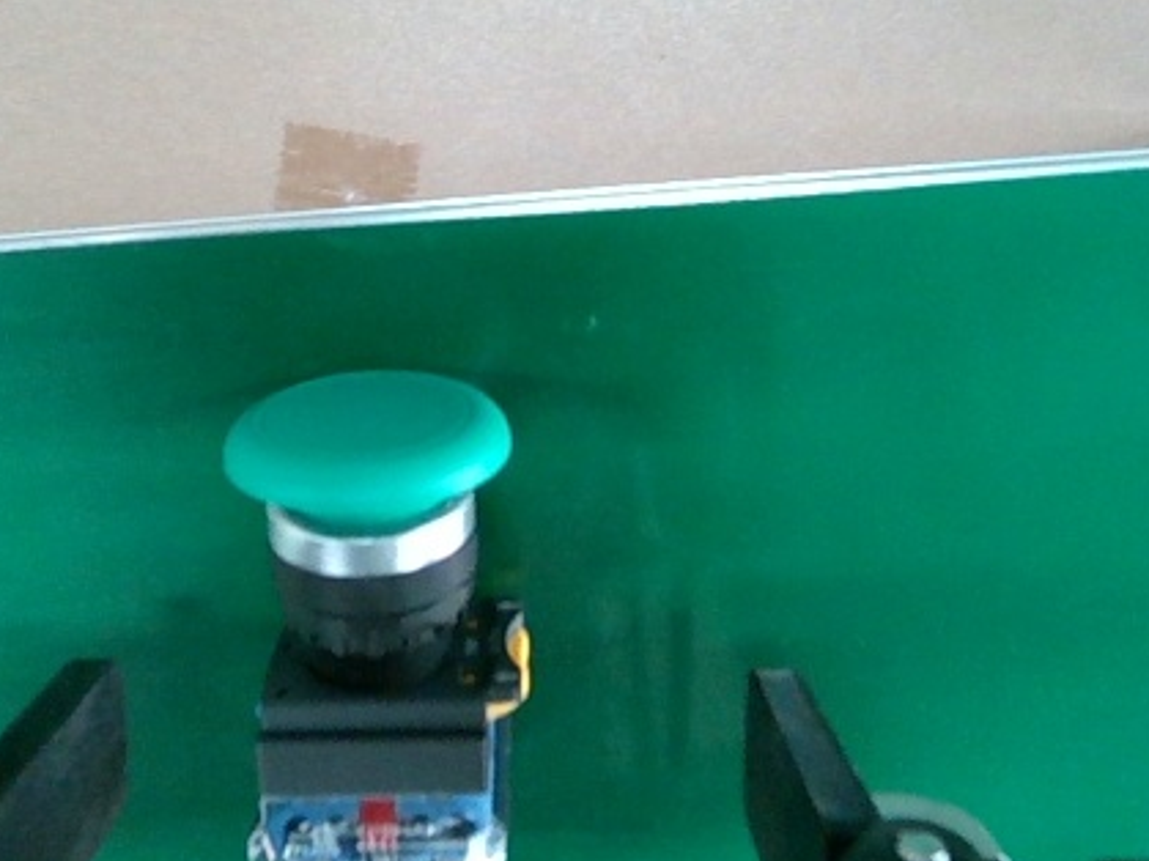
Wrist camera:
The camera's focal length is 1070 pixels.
> To centre the green button at <363, 453>, which direction would be productive to pan, right or left?
Left.
> Stitching this image onto the right end of a panorama, would the green button at <363, 453> sit nearer the stitch line than the far edge?
Yes.
